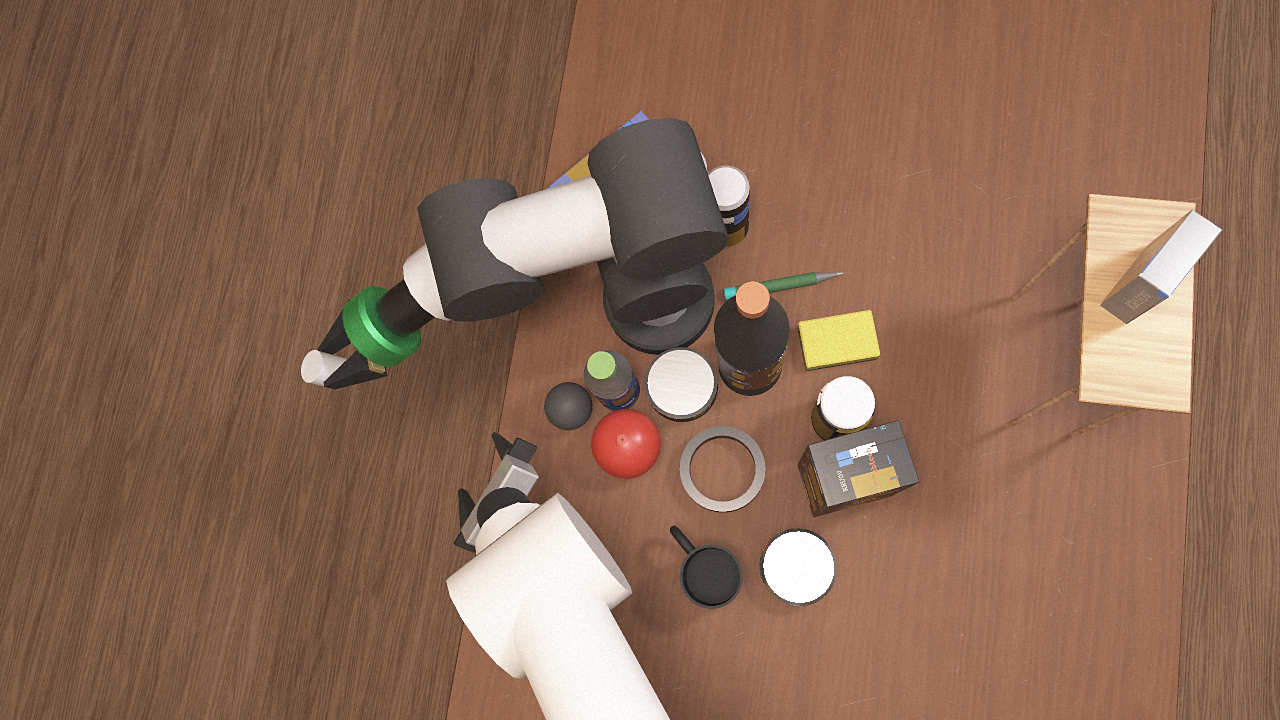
Of the sponge located at (838, 340) and the box located at (857, 468), which one is farther from the camera? -> The sponge.
Need depth of point (160, 63) from the camera. Answer in mm. A rough figure will do. -> Around 2126 millimetres.
Compute the norm of the vector from point (1197, 423) to the sponge located at (838, 340). Answer in mm. A rough figure will do. -> Around 976 millimetres.
